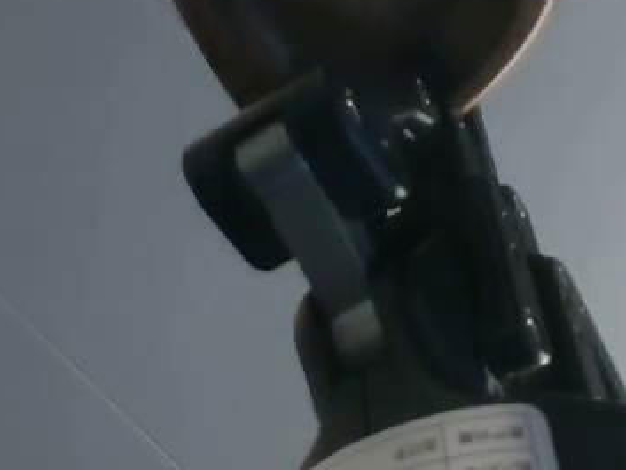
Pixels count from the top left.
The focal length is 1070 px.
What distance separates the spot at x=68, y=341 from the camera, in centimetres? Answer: 136cm
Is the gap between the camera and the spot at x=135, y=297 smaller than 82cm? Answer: No
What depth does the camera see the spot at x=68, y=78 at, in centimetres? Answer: 127cm
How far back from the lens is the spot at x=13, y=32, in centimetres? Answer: 126cm
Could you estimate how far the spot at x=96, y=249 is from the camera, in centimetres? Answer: 133cm
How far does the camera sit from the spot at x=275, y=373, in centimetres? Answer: 138cm
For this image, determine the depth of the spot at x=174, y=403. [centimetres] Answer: 139cm
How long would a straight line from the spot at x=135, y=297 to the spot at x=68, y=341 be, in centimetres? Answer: 11cm
